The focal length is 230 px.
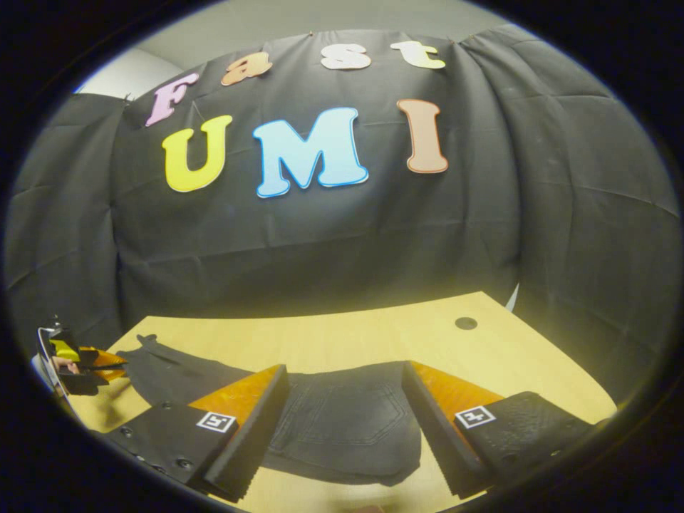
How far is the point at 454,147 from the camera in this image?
64.4 cm

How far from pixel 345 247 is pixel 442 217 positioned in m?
0.35

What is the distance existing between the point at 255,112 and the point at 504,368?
1.06m

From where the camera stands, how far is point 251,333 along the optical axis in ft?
1.74

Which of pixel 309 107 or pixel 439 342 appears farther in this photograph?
pixel 309 107

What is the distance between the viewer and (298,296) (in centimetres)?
71.0

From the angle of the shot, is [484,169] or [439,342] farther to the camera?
[484,169]

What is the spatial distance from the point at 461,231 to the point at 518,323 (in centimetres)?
41.8

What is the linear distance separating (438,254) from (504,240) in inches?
10.47

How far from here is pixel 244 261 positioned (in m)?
0.68

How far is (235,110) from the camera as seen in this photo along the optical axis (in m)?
0.60

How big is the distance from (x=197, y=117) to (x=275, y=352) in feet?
3.20

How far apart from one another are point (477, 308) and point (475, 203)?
41.1 cm

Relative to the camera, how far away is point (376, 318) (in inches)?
22.12

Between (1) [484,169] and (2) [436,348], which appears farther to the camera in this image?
(1) [484,169]

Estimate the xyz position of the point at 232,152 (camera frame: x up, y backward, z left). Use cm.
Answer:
(40.4, -63.1, 37.0)

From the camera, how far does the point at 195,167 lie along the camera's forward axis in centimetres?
62.6

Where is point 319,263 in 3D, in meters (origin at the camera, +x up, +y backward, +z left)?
(-0.024, -0.700, 0.069)

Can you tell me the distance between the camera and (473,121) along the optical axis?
0.58 m

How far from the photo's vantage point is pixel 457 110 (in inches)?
23.34

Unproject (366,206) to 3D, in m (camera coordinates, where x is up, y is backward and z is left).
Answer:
(0.171, -0.672, -0.074)
